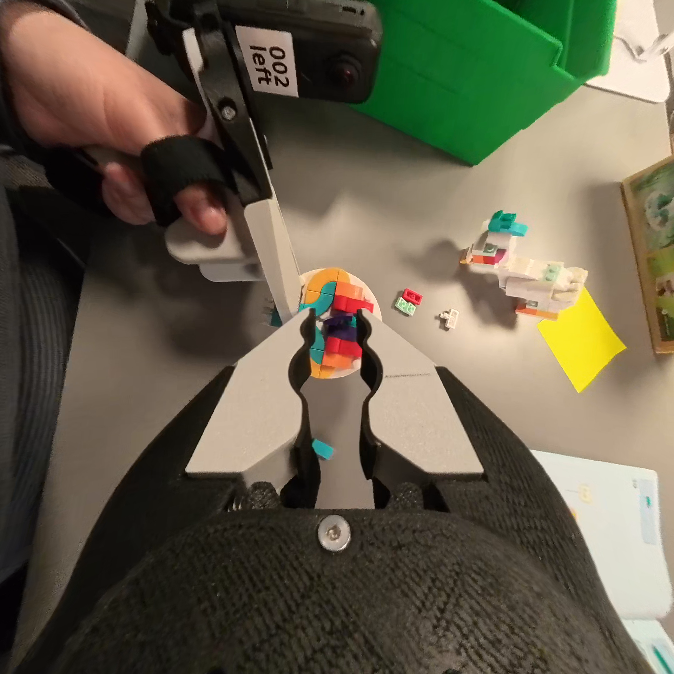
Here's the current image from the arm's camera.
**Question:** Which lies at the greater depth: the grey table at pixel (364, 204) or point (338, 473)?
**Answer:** The grey table at pixel (364, 204).

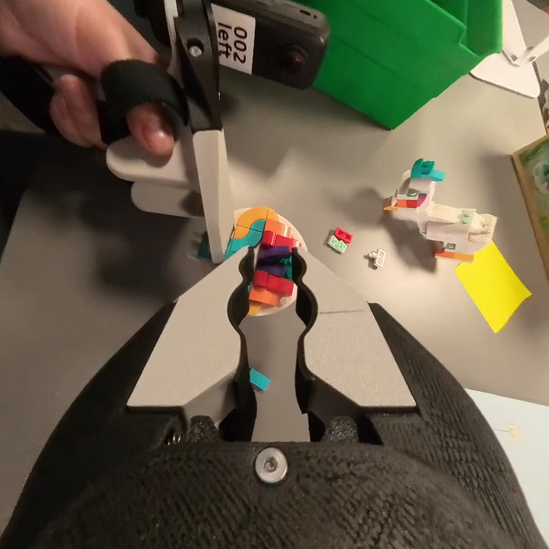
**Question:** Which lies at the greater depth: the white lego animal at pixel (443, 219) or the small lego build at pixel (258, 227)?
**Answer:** The white lego animal.

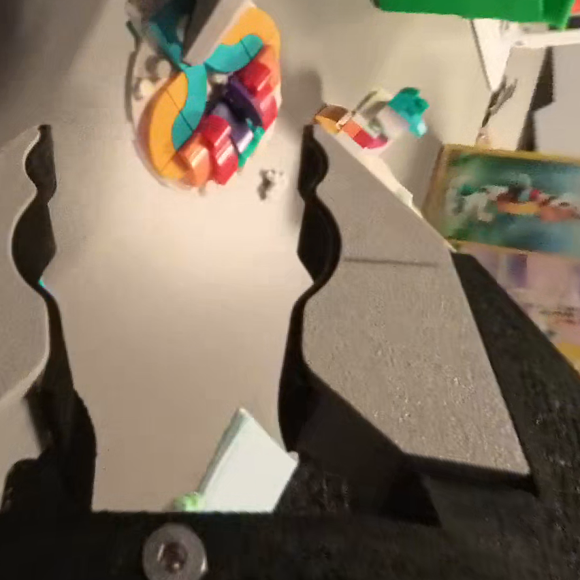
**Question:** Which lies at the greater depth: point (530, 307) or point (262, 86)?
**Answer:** Point (530, 307).

